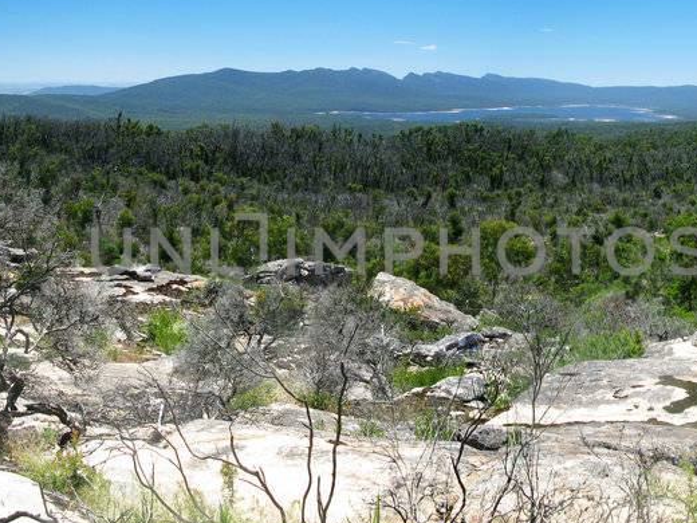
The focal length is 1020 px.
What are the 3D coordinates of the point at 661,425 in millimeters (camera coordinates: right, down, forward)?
(2282, 1193, 7310)

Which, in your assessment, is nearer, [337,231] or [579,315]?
[579,315]

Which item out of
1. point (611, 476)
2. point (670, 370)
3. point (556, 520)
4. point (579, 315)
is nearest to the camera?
point (556, 520)

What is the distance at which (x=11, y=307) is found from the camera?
9.52m

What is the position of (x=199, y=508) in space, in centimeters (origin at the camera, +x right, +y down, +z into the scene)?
(-55, 92, 384)

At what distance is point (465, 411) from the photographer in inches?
334

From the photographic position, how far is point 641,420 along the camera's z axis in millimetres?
7591

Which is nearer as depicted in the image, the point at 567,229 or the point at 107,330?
the point at 107,330

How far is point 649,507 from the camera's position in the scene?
3825mm

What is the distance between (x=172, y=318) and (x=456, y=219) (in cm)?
2165

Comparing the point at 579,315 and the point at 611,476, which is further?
the point at 579,315

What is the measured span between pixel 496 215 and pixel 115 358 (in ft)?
93.1

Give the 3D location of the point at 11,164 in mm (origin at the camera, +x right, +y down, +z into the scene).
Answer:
(-12352, -3588, 37994)

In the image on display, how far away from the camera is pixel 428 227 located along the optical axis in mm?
32370

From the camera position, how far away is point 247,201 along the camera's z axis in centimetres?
3947

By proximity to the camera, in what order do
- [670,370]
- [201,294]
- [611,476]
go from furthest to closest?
[201,294], [670,370], [611,476]

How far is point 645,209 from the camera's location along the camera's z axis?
38301mm

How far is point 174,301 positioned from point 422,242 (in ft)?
38.0

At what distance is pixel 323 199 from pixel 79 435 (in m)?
37.0

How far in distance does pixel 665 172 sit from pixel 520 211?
51.6ft

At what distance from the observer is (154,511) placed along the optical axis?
419 centimetres

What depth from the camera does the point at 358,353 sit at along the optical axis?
10.2 meters

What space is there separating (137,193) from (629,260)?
17.8m
